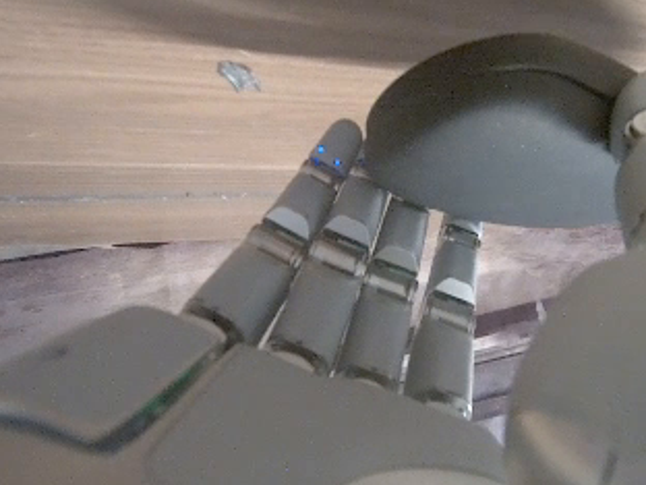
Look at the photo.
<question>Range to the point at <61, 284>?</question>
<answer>630mm</answer>
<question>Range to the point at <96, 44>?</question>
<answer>176mm</answer>
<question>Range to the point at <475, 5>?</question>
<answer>153mm</answer>
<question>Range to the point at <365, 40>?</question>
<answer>174mm</answer>
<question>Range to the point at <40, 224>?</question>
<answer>482mm</answer>
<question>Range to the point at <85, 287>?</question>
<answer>630mm</answer>
